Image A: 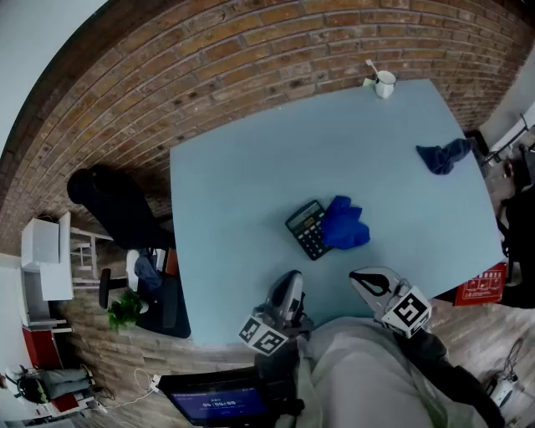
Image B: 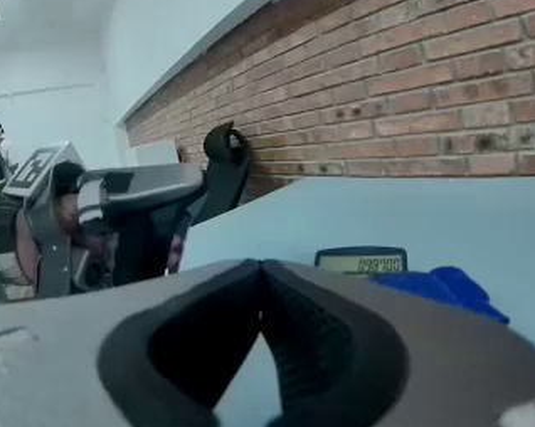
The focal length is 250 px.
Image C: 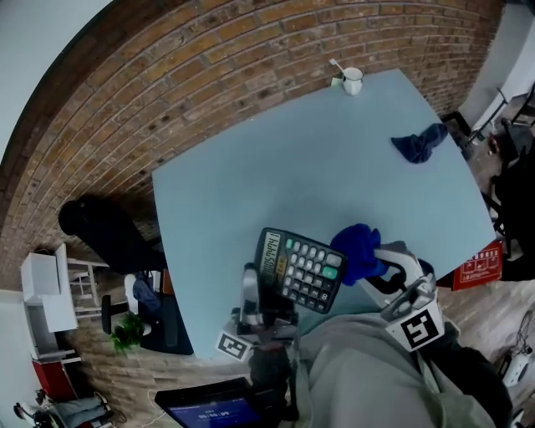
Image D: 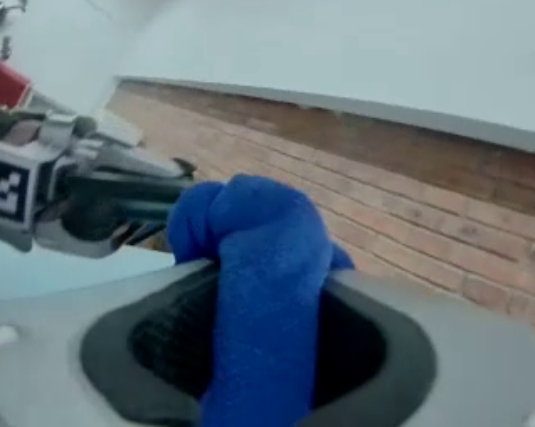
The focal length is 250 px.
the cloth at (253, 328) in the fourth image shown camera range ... 8.9 cm
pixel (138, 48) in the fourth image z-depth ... 248.3 cm
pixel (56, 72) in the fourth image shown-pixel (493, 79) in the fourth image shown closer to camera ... pixel (493, 79) in the fourth image shown
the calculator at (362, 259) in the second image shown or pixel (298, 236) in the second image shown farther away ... pixel (298, 236) in the second image shown
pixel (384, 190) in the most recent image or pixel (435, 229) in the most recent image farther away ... pixel (384, 190) in the most recent image
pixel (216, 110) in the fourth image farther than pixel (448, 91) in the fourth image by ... 80.1 cm
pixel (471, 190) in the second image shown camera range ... 49.7 cm
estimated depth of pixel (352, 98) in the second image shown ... 69.3 cm
